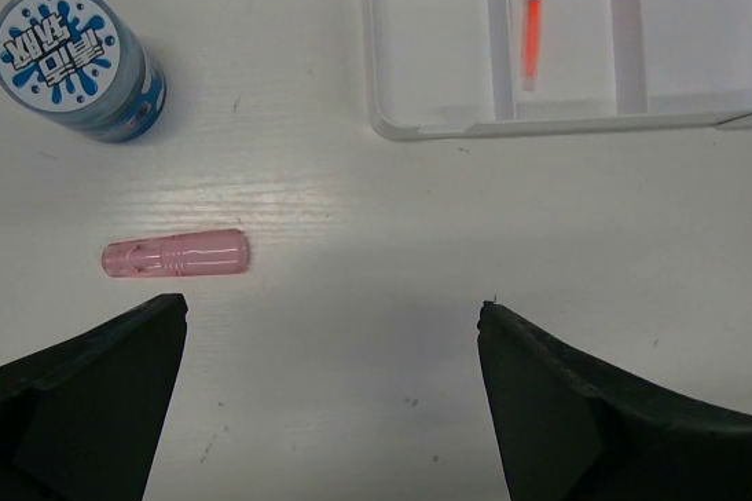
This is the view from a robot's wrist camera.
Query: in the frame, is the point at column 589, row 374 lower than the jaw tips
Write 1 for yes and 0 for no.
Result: 1.
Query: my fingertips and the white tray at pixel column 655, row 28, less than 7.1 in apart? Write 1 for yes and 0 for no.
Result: 0
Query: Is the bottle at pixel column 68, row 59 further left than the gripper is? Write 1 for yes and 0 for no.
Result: 1
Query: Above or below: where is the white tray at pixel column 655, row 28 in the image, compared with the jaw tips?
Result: The white tray at pixel column 655, row 28 appears above the jaw tips in the image.
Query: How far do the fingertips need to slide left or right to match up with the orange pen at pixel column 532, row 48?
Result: From here, 4.7 in right.
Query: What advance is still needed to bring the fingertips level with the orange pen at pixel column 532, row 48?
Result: Roughly 9.1 in ahead of the tips.
